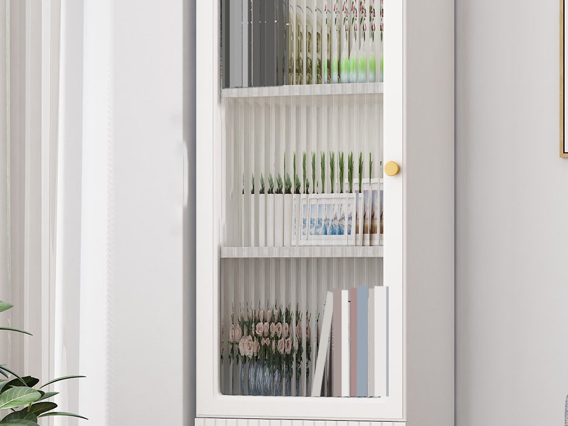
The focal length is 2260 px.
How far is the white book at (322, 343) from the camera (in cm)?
581.3
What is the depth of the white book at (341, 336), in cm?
578.7
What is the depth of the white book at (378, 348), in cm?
572.1
